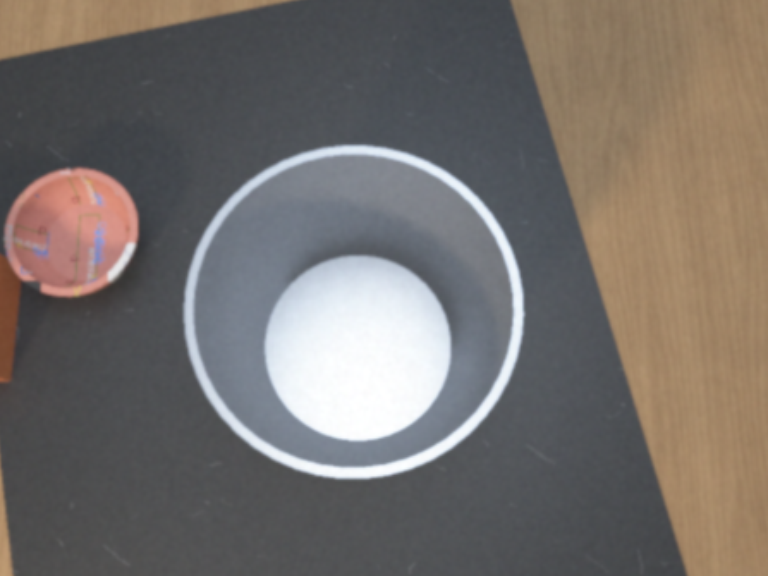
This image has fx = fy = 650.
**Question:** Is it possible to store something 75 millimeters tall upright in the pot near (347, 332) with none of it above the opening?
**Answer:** yes

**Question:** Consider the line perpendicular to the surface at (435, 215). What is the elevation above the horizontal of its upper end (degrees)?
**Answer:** 2

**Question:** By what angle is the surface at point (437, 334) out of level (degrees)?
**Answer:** 0

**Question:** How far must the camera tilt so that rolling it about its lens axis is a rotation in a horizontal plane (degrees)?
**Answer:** 13

